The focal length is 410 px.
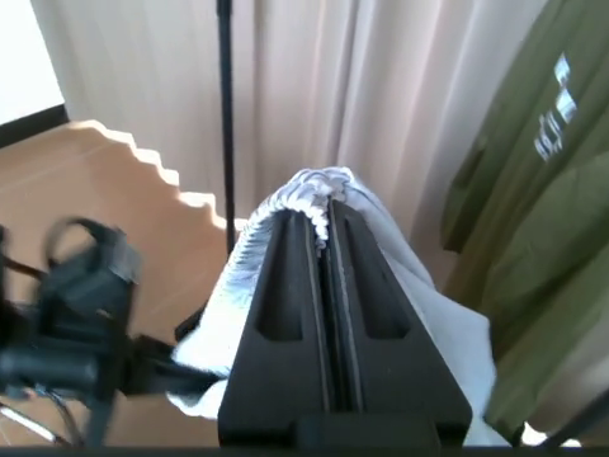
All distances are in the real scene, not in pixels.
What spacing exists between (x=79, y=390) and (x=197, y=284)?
936 mm

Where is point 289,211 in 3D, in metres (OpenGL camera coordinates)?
(-0.004, 0.005, -0.116)

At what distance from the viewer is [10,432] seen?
0.904 meters

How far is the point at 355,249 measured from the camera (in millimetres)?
103

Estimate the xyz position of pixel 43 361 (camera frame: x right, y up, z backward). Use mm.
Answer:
(-181, -92, -273)

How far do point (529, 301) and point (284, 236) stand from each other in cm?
31.5

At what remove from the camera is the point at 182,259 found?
50.01 inches

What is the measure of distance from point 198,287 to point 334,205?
114.3 cm

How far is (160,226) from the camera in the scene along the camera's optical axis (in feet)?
4.476

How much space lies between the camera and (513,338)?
0.375 m

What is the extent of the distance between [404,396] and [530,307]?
0.329 meters

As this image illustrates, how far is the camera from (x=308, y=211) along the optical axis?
0.113 metres

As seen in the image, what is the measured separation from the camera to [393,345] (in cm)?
8.0

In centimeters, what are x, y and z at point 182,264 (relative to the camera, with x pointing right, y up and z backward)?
(-37.9, -11.3, -125.4)

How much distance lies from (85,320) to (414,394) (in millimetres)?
286

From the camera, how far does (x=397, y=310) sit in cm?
8.8

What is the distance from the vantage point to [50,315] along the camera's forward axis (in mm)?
284
